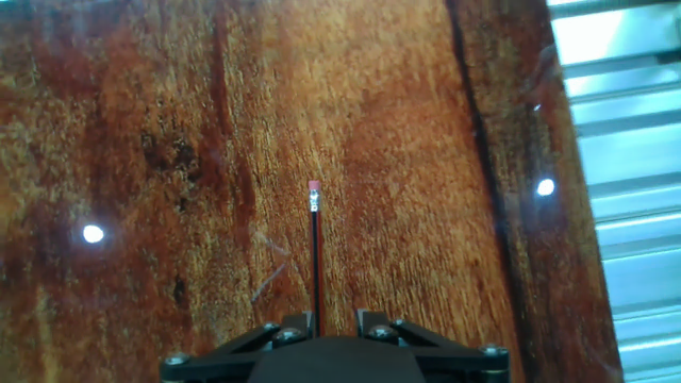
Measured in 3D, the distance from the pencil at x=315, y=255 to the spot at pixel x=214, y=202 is 2.9 inches.
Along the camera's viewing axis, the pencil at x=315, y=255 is 12.2 inches out.
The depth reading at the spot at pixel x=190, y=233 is 12.3 inches.
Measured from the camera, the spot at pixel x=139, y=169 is 12.4 inches away.
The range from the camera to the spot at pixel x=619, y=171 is 12.3 inches.
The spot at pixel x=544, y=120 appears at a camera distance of 12.3 inches.
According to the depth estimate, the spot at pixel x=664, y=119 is 12.3 inches from the camera.
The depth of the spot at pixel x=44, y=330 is 12.3 inches.
